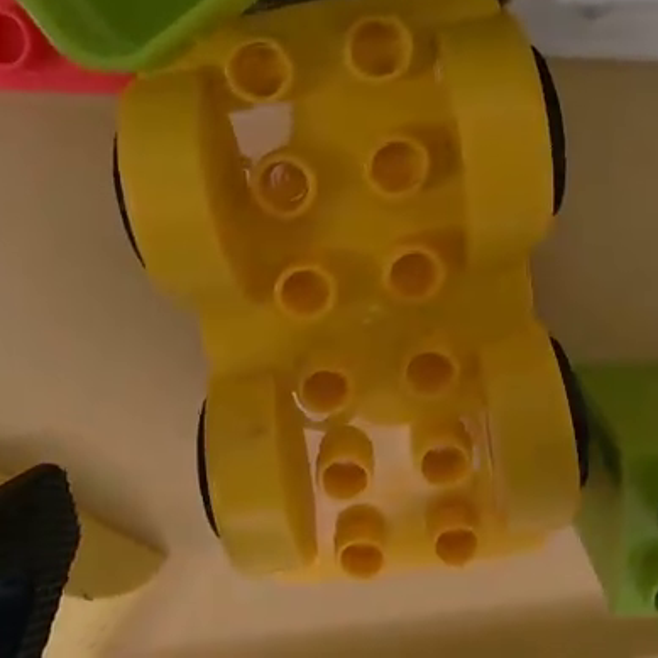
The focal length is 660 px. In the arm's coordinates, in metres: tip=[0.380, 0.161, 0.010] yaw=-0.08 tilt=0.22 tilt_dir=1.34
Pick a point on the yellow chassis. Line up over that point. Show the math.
Yellow chassis: at (372, 295)
Where the gripper would land: (377, 461)
Gap right in the picture ~ 0.000 m
Gap up in the picture ~ 0.028 m
Picture right, in the arm's axes = (cos(yaw), sin(yaw)) = (cos(-0.08), sin(-0.08)) = (0.997, -0.080)
Picture up, in the arm's axes = (-sin(yaw), cos(yaw)) = (0.080, 0.997)
Move = gap right * picture right + gap up * picture up = 0.000 * (0.997, -0.080) + 0.028 * (0.080, 0.997) = (0.002, 0.028) m
New position = tip + move = (0.380, 0.161) + (0.002, 0.028) = (0.382, 0.189) m
Distance to move = sqrt(0.002**2 + 0.028**2) = 0.028 m
Lined up before the move (within 0.02 m)? 0.028 >= 0.02, so no
